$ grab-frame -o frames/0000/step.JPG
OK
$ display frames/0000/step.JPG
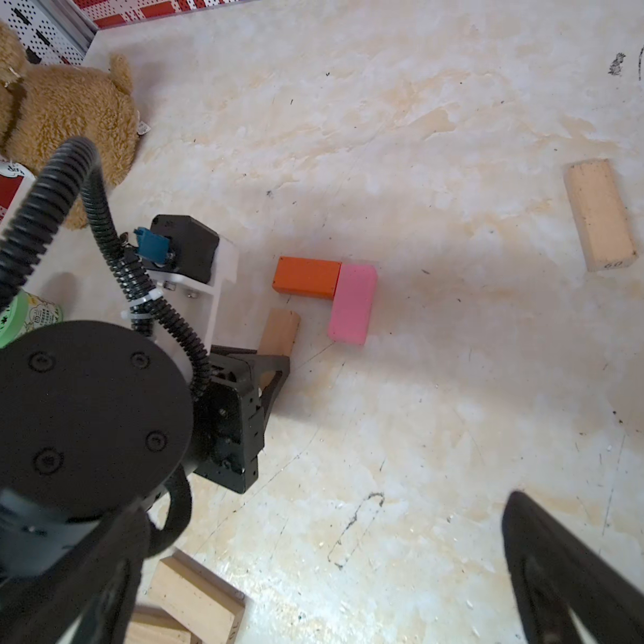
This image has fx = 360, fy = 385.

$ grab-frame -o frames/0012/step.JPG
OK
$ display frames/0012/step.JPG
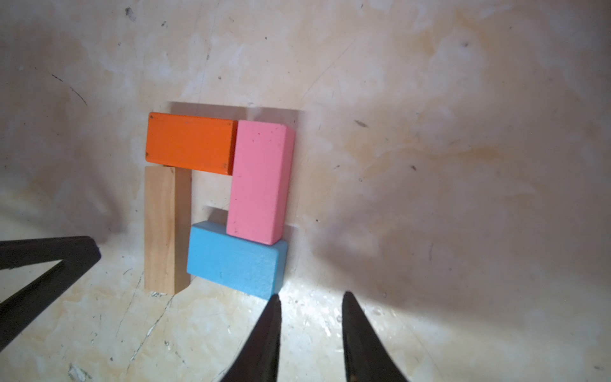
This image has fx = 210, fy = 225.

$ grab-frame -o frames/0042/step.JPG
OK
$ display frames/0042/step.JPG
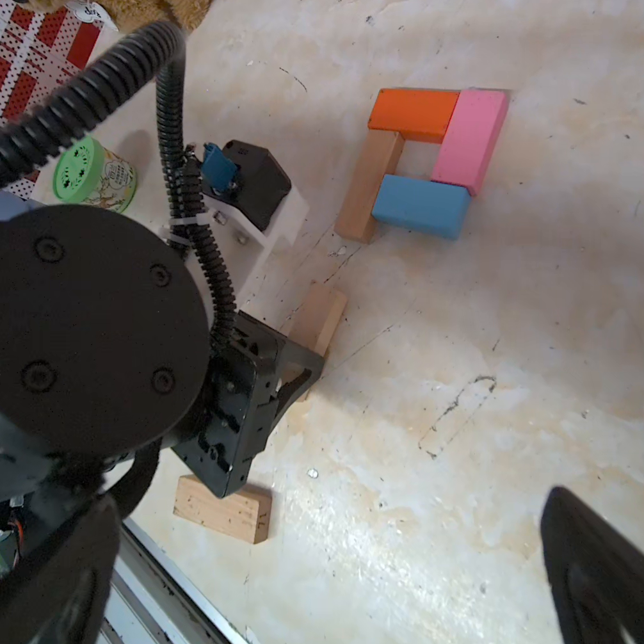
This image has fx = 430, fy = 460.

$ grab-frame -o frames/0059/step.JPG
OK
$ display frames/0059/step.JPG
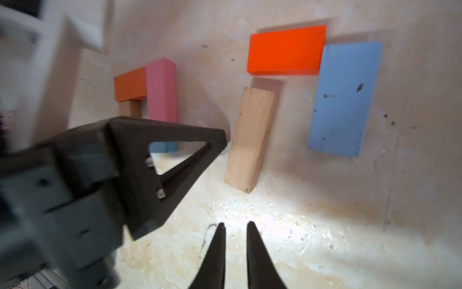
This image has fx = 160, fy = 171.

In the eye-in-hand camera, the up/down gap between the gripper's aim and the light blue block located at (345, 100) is 0.066 metres up.
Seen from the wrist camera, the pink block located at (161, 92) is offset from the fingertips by 0.072 metres left.
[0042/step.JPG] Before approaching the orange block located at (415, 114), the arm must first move 0.062 metres right and 0.050 metres up.
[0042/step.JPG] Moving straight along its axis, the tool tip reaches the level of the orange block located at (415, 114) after 0.248 metres.
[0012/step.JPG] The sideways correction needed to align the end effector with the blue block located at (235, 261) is 0.042 metres left.
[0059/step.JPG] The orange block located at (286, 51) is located 0.115 metres from the end effector's fingertips.
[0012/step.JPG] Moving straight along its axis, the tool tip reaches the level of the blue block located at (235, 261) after 0.028 metres.
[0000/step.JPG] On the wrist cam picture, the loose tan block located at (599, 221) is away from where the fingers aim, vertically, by 0.031 metres up.
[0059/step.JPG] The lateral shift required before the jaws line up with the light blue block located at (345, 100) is 0.066 metres right.
